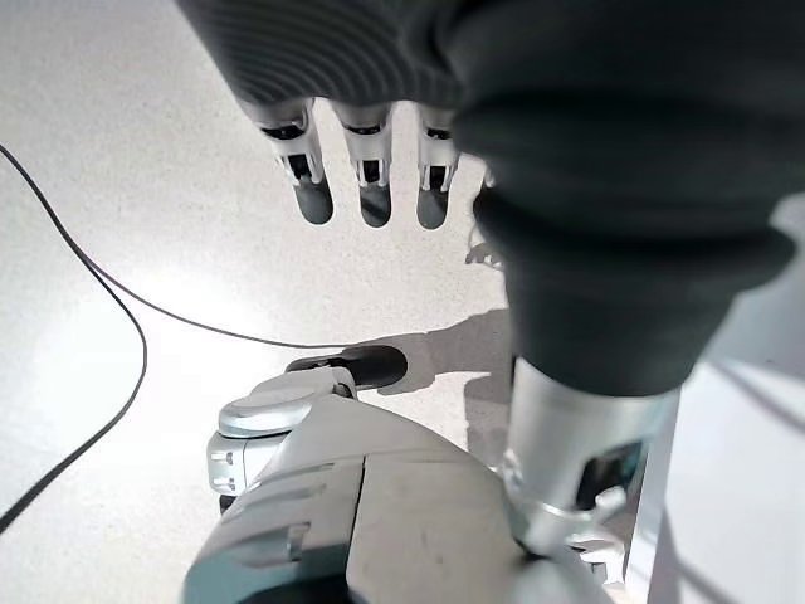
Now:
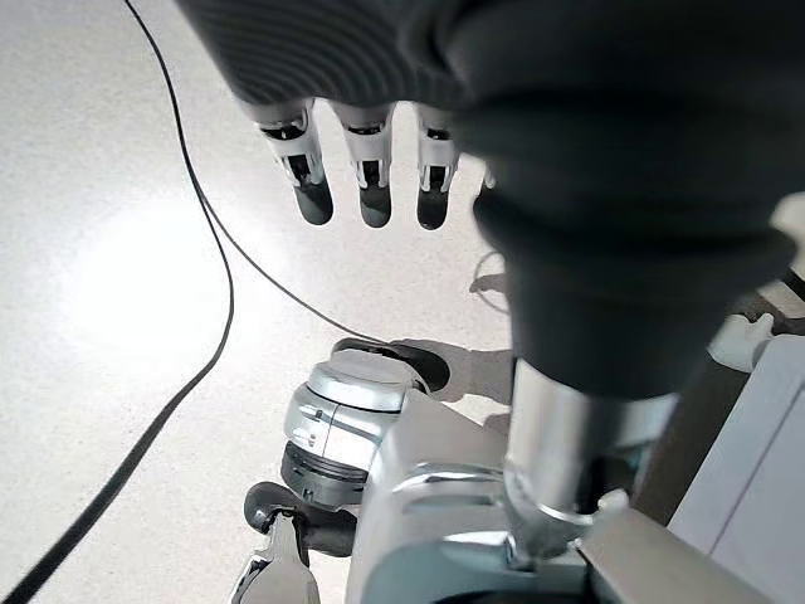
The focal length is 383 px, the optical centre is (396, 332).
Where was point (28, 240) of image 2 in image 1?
out of view
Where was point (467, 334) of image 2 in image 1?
[409, 316]
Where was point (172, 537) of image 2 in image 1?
out of view
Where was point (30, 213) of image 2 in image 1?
out of view
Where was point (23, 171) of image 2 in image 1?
out of view
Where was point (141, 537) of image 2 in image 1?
out of view
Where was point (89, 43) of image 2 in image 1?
out of view
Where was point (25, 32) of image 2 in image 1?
out of view
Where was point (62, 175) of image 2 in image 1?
out of view
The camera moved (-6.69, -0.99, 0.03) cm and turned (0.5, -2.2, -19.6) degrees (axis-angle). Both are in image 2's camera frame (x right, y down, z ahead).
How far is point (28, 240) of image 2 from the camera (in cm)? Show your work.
Match in image 1: out of view, so can't triangulate
Depth ≈ 55.6 cm
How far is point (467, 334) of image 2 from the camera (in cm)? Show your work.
Match in image 1: (409, 316)
Lens distortion: small
Corrected for the turn = (409, 316) rotated by (-0.5, 2.2, 19.6) degrees = (428, 327)
Disparity in x = 428 - 467 = -39 px
Pixels from centre = 428 - 396 = 32 px
Depth = (focal length * move right - pixels from centre * move ahead) / disparity = (383 * (-6.69) - 32 * 0.03) / (-39) = (-2562.27 - 0.96) / (-39) = -2563.23 / (-39) = 65.7 cm
